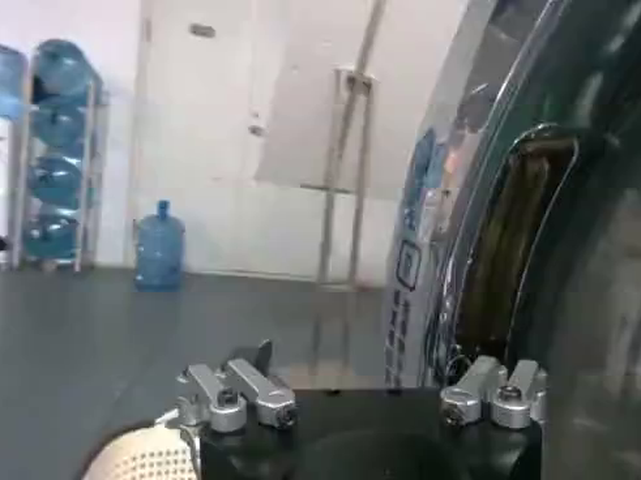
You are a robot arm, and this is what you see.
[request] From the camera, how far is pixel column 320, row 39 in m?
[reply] 1.27 m
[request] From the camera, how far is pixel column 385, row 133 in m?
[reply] 1.47 m
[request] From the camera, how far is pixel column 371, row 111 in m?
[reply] 1.42 m
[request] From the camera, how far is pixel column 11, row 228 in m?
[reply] 3.22 m
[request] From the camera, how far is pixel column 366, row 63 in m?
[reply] 1.35 m
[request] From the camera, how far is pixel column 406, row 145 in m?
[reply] 1.52 m
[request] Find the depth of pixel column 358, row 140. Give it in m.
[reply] 1.44 m
